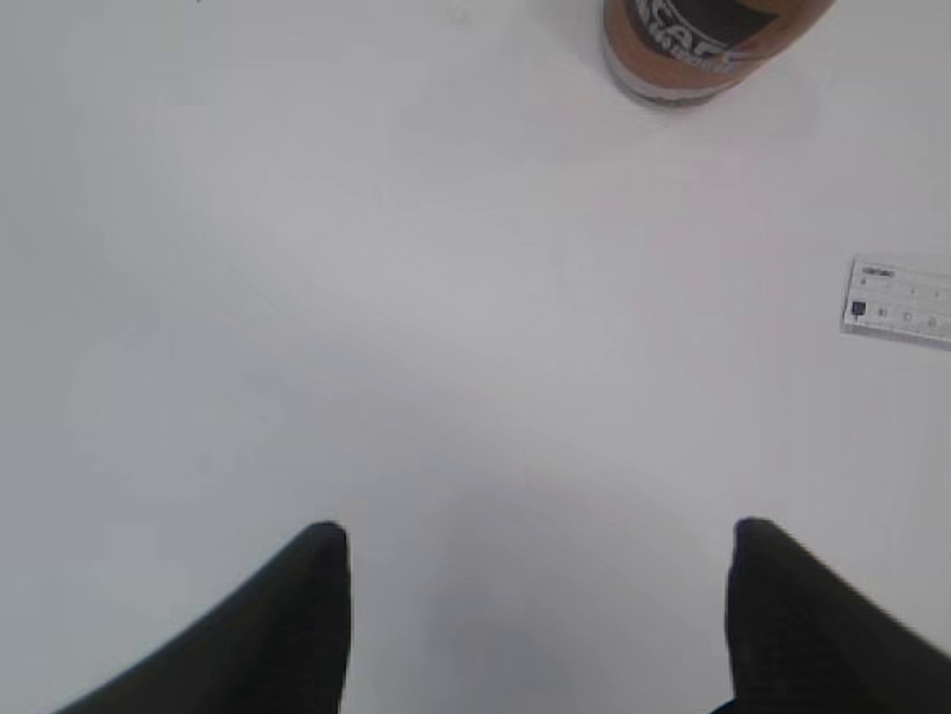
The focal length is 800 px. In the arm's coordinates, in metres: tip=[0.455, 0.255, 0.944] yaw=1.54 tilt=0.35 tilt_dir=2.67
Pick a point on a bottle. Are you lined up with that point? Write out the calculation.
Bottle: at (676, 53)
Going straight down, the gripper lands at: (459, 429)
Error right in the image ≈ 0.062 m
Error up in the image ≈ 0.121 m
Image right, in the arm's axes = (cos(yaw), sin(yaw)) = (cos(1.54), sin(1.54)) = (0.031, 1.000)
Image up, in the arm's axes = (-sin(yaw), cos(yaw)) = (-1.000, 0.031)
Move = error right · image right + error up · image up = 0.062 · (0.031, 1.000) + 0.121 · (-1.000, 0.031) = (-0.119, 0.066) m
Target = tip + move = (0.455, 0.255) + (-0.119, 0.066) = (0.336, 0.321) m
Length of the move = √((-0.119)² + 0.066²) = 0.136 m
Lined up (within 0.02 m)? 0.136 ≥ 0.02, so no
